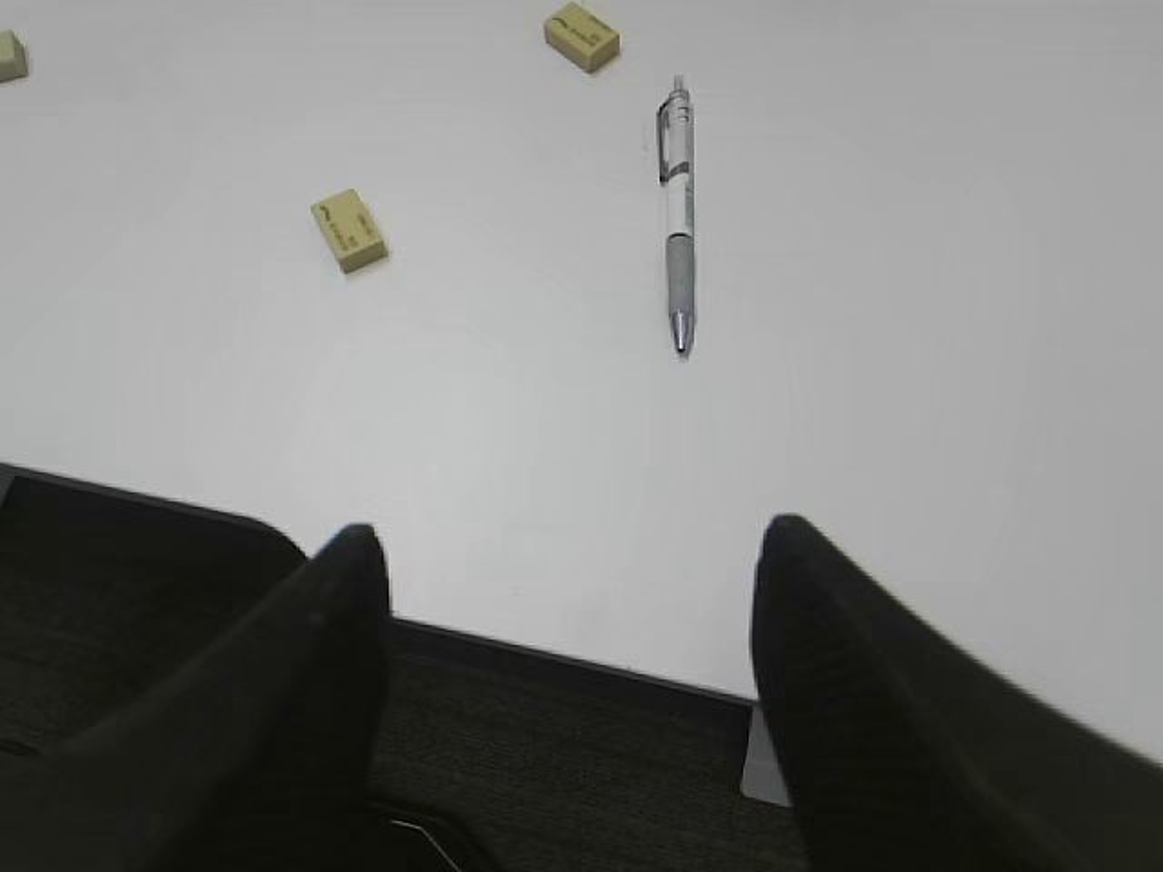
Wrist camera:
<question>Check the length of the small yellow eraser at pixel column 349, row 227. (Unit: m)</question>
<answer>0.034m</answer>
